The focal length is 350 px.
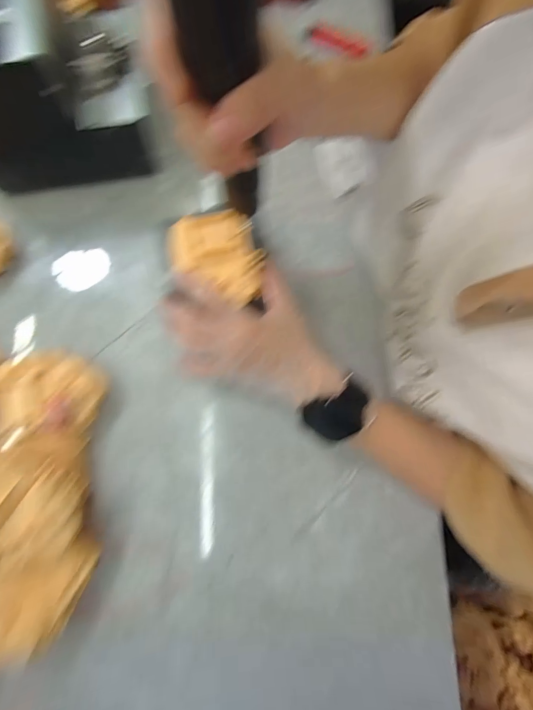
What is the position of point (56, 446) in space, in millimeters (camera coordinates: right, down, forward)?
(-182, 78, 285)

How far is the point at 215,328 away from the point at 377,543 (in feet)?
0.819

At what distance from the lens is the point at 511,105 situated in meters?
0.218

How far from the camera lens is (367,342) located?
38.0 centimetres

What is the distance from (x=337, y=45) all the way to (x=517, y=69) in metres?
0.293

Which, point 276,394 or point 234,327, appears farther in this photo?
point 276,394

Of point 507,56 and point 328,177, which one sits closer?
point 507,56

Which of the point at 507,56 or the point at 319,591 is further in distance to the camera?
the point at 319,591

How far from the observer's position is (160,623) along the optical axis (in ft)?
1.038

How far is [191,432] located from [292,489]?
110mm

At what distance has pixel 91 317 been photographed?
1.112 ft

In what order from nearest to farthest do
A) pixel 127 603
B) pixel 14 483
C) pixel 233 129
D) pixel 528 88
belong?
pixel 233 129 < pixel 528 88 < pixel 14 483 < pixel 127 603

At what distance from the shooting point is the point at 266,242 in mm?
375

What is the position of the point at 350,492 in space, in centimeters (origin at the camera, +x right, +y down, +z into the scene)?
(7.6, 12.9, 34.7)

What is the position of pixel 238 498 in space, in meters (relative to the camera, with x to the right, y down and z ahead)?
(-0.030, 0.135, 0.336)

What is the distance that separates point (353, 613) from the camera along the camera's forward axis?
33.7 cm

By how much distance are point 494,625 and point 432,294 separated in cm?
52.5

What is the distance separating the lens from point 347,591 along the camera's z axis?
339 millimetres

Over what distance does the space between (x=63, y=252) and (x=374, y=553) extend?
0.425 metres

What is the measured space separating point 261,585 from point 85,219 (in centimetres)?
40.3

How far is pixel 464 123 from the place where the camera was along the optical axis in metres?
0.252

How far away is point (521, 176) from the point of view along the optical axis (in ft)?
0.671

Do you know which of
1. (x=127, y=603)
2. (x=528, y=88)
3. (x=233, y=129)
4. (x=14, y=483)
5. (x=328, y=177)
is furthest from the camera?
(x=328, y=177)
